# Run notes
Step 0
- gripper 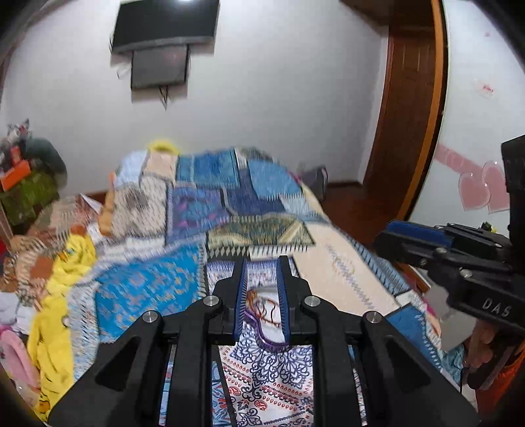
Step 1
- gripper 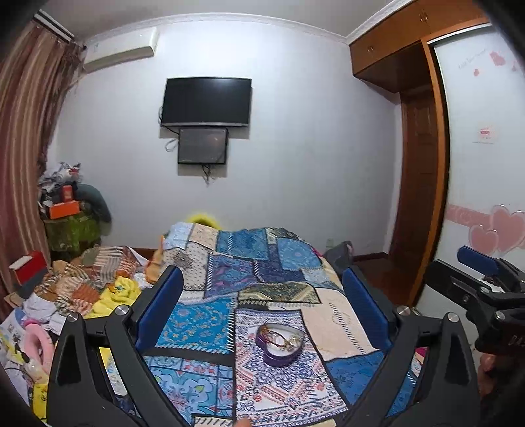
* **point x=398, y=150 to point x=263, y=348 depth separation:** 154.8 centimeters.
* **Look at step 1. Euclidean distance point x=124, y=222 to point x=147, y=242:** 28.6 centimeters.
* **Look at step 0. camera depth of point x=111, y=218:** 54.3 centimeters.
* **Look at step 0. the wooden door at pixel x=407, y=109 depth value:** 135.6 centimeters.
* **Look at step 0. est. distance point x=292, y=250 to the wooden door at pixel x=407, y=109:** 191.5 centimeters.
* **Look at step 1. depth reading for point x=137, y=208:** 153.4 centimeters.
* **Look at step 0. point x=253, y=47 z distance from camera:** 113.2 centimeters.
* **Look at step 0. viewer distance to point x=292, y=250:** 41.4 centimeters.
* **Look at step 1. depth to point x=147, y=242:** 161.4 centimeters.
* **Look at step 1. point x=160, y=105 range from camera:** 139.8 centimeters.
